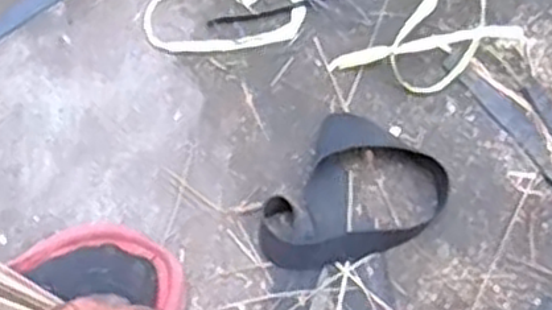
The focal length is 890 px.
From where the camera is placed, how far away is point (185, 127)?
0.59 m

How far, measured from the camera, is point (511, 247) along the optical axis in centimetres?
58.5

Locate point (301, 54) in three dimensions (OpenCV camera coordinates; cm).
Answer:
(1.7, -6.7, 59.7)

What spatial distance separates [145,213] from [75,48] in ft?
0.40

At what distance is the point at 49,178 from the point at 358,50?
221 millimetres

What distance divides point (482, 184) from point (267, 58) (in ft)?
0.54

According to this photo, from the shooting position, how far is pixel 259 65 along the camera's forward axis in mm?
596

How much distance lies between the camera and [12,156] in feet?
1.91

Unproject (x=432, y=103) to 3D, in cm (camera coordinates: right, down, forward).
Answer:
(10.3, -3.4, 59.7)

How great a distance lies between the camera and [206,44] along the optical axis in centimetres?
59.8

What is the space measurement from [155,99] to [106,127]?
0.04m

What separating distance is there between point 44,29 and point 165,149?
0.12 metres

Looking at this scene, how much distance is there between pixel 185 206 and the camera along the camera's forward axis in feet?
1.90

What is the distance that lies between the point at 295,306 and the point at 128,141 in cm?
15.2

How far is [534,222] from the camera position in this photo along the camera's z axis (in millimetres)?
590

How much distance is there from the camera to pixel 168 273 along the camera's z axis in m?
0.56

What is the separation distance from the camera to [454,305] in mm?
576

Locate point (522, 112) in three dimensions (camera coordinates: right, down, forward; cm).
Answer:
(16.3, -2.8, 60.2)
